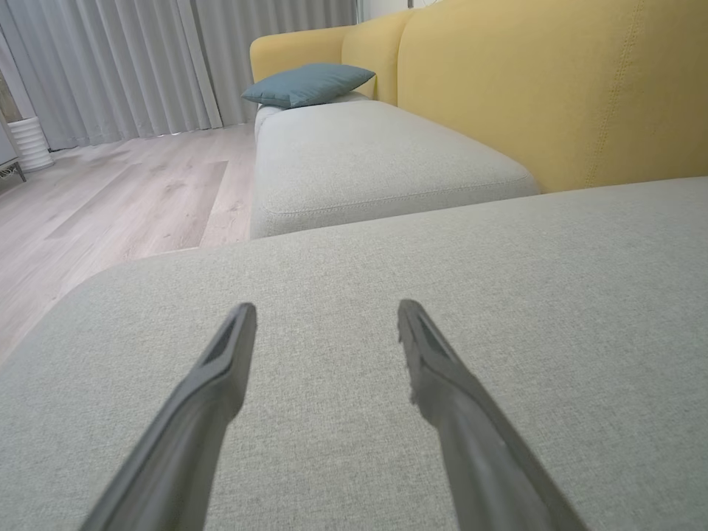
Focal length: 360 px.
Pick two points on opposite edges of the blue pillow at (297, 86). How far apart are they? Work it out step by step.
Actual size ≈ 65.8 cm
Opposite edges: (242, 96), (374, 74)
Size in the image = √((374 − 242)² + (96 − 74)²) = 134 px
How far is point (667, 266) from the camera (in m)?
0.309
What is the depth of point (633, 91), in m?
0.547
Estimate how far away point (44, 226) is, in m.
1.664
